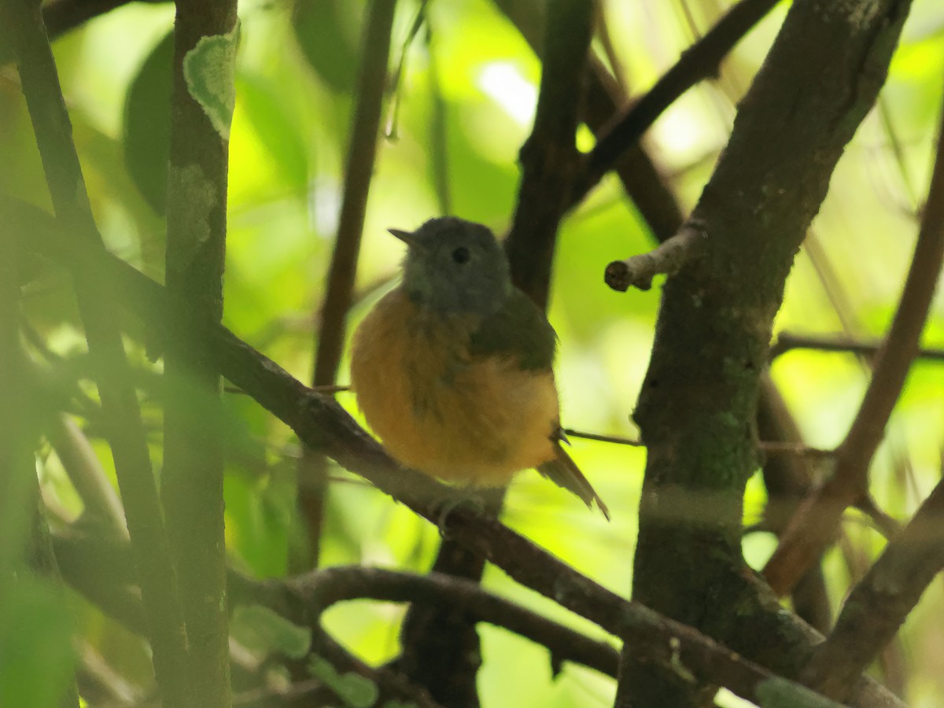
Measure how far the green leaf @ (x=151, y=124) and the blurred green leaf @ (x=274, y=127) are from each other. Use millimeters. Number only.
73
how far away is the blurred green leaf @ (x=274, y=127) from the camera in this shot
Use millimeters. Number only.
635
